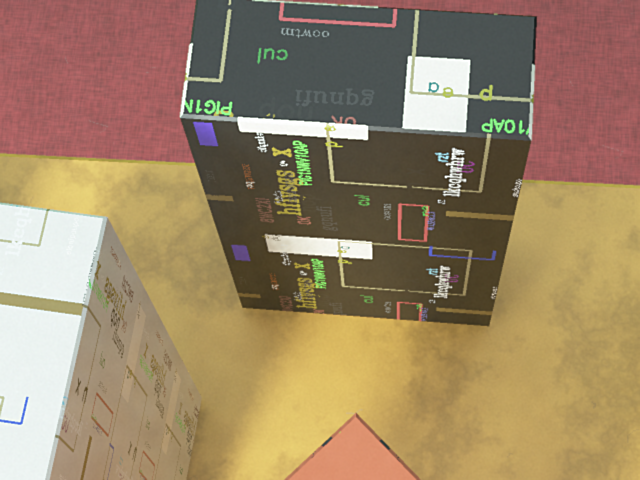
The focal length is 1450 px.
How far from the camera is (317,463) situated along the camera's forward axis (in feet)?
0.93

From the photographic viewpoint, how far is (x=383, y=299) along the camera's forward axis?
0.50m

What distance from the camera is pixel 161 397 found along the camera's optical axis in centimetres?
43.7

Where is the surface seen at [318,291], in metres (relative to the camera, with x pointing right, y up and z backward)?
(-0.001, -0.018, -0.494)

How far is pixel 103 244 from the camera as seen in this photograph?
0.34 meters

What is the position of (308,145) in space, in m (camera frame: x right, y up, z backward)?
(-0.003, 0.025, -0.376)

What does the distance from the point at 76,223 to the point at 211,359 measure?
18.4 cm

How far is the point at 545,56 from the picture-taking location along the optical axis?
4.961ft

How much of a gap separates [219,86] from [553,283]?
0.639 ft

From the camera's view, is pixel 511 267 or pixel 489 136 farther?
pixel 511 267

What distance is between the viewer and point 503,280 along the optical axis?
521mm

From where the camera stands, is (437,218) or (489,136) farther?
(437,218)

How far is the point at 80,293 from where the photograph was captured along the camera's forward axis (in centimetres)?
33.4

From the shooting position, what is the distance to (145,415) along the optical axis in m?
0.42

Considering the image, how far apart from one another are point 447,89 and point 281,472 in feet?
0.61

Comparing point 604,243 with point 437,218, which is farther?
point 604,243
